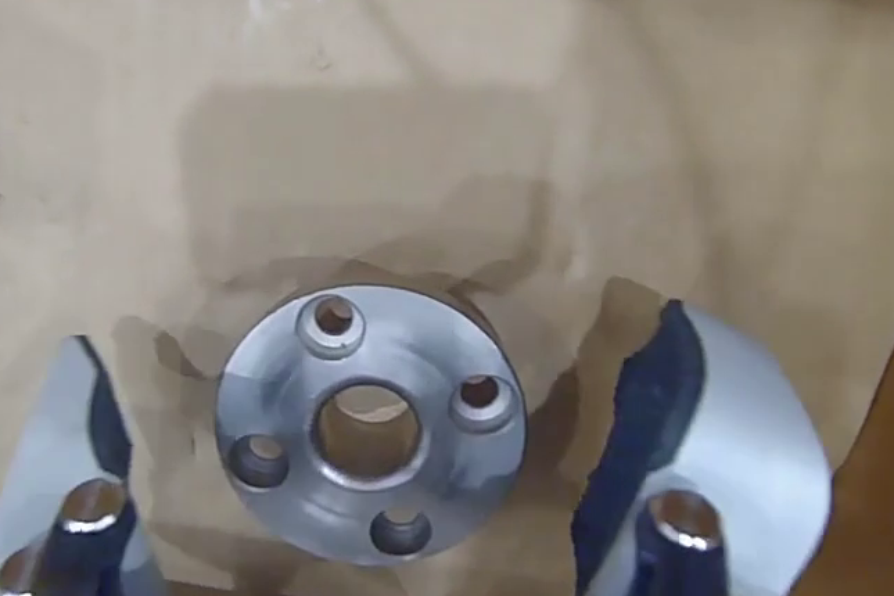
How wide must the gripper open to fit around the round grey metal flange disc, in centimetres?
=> I'd put it at 5.2 cm.
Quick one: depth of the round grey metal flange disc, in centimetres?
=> 11.4 cm, roughly.
